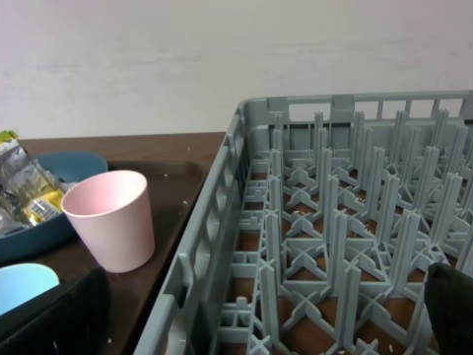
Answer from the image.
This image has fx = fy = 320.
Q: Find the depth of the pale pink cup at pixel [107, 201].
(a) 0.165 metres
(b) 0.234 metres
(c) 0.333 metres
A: (c)
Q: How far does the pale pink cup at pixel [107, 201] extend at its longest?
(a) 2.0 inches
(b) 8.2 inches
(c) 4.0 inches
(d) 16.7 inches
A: (c)
